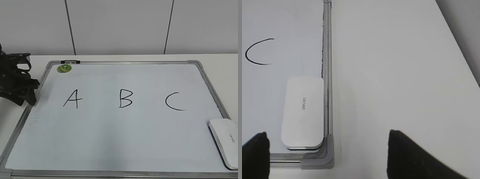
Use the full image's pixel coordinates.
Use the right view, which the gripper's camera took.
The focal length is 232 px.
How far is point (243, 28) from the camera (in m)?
0.51
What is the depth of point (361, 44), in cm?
49.7
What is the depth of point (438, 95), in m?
0.42
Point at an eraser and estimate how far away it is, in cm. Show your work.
Location: (303, 113)
Edge pixels: (283, 112), (323, 113)
Size in pixels = √((323 − 283)² + (113 − 112)²) = 40 px
Actual size ≈ 6.1 cm
Distance = focal length × actual size ÷ size in pixels = 232 × 6.1 ÷ 40 = 35.4 cm
